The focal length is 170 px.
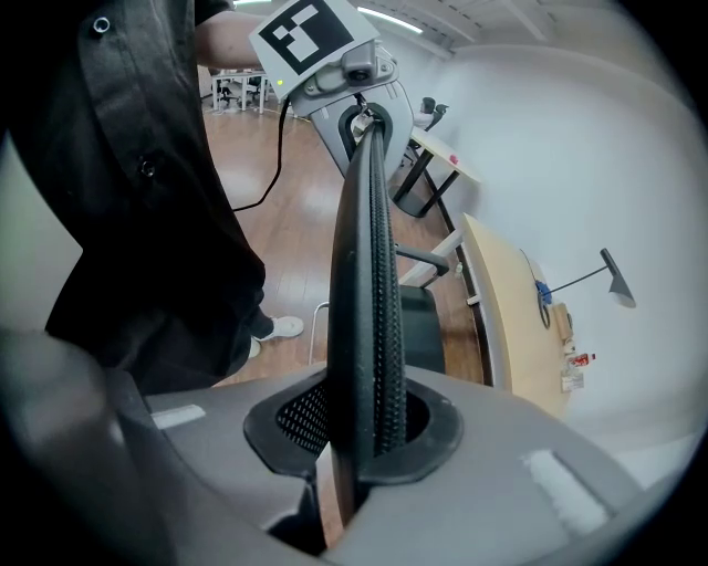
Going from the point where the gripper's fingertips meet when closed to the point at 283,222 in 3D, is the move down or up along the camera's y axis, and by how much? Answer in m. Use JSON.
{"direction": "up", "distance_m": 0.496}

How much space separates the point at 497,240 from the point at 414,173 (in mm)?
1407

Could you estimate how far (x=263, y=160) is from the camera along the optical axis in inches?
59.04

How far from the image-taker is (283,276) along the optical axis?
3.444 ft

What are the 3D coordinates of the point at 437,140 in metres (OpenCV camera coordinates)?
(0.905, -1.547, 1.448)

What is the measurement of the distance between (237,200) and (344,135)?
1.55 m

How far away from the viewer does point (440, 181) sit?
2.28 metres

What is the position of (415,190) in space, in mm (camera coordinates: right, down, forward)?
(866, -1302, 2229)

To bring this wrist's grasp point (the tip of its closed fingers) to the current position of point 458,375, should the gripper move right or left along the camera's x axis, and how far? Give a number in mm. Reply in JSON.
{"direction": "right", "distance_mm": 879}

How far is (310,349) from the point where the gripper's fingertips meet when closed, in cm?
93.0

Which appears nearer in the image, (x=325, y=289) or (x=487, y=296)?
(x=487, y=296)

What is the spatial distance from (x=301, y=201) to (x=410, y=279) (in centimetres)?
114.7

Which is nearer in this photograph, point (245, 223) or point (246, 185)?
point (245, 223)

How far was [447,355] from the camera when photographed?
123.7 cm

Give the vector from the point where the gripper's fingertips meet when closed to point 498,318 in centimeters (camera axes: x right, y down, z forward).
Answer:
(47.8, 8.2, 34.3)

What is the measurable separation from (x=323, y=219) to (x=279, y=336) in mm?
992

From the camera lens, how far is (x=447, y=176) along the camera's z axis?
2139 millimetres

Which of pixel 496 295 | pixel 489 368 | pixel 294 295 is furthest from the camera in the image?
pixel 489 368

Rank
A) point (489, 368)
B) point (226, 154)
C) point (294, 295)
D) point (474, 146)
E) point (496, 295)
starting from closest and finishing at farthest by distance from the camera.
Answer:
point (496, 295) < point (294, 295) < point (489, 368) < point (226, 154) < point (474, 146)

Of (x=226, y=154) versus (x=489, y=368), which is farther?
(x=226, y=154)

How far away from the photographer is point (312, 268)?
114.8cm

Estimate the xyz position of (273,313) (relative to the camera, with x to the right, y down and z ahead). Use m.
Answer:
(-0.500, 0.210, 0.934)

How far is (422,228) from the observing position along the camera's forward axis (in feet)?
6.08

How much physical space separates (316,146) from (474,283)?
8.773 feet

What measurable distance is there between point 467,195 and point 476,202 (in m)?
0.21

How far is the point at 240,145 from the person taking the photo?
1524mm

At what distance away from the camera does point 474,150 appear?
162.7 cm
